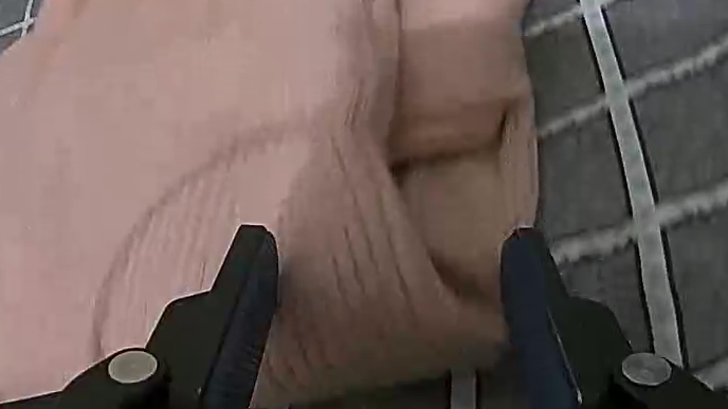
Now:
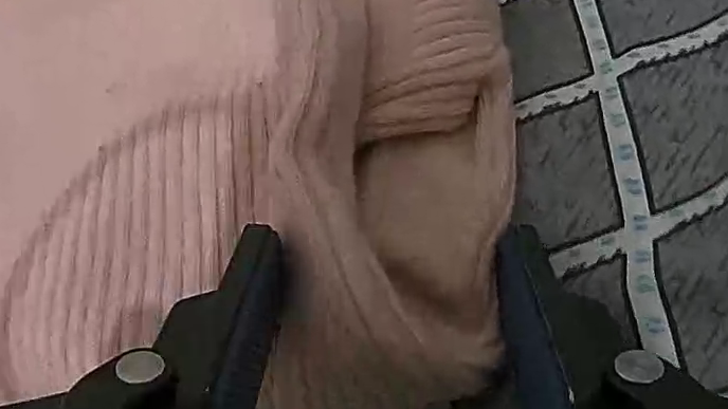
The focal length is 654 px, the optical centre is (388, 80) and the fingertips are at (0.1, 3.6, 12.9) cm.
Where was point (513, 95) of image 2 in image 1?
[535, 118]
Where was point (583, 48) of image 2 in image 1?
[597, 74]
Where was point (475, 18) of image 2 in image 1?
[501, 52]
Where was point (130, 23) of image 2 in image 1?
[184, 67]
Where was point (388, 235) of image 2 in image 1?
[428, 239]
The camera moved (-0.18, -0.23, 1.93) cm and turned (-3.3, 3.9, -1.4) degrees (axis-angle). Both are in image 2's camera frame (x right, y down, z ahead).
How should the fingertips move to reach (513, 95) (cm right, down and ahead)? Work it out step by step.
In image 1: (535, 118)
Lens distortion: too large to triangulate
Estimated depth ≈ 14.3 cm
Right of the camera = (x − centre x) × depth / focal length = (513 − 388) × 14.3 / 654 = 2.7 cm
Down from the camera = (y − centre y) × depth / focal length = (95 − 80) × 14.3 / 654 = 0.3 cm
From the fingertips = (right, down, depth) − fingertips = (2.7, 0.3, 14.3) − (0.1, 3.6, 12.9) = (2.6, -3.3, 1.4) cm
Would the fingertips close on that exact spot? no
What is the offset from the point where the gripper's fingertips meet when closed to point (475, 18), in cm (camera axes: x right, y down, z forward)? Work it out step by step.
In image 1: (501, 52)
Lens distortion: small
Without the rotation = (501, 52) rotated by (3.3, -3.9, 1.4) degrees = (457, 17)
Parallax in x = 457 − 475 = -18 px
Pixels from centre = 457 − 388 = 69 px
Depth = (focal length × move right − pixels from centre × move ahead) / parallax = (654 × (-0.18) − 69 × 1.93) / (-18) = (-117.72 − 133.17) / (-18) = -250.89 / (-18) = 13.9 cm
Right of the camera = (x − centre x) × depth / focal length = (475 − 388) × 13.9 / 654 = 1.8 cm
Down from the camera = (y − centre y) × depth / focal length = (18 − 80) × 13.9 / 654 = -1.3 cm
From the fingertips = (right, down, depth) − fingertips = (1.8, -1.3, 13.9) − (0.1, 3.6, 12.9) = (1.7, -4.9, 1.0) cm
Would the fingertips close on that exact spot? no
